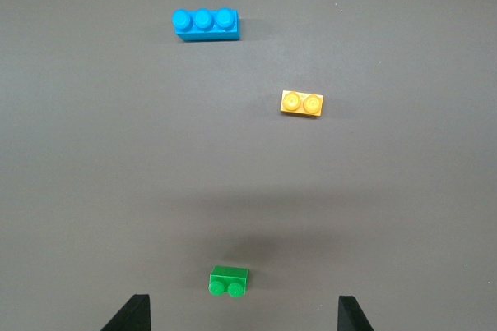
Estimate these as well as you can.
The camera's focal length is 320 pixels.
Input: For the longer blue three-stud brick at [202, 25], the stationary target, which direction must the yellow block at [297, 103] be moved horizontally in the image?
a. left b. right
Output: a
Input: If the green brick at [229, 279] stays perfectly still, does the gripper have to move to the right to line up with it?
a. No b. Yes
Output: a
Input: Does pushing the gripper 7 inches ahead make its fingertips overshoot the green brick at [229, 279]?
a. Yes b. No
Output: b
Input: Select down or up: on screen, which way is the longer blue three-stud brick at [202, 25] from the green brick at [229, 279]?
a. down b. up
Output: b
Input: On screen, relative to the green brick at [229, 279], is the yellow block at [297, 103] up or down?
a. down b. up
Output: b
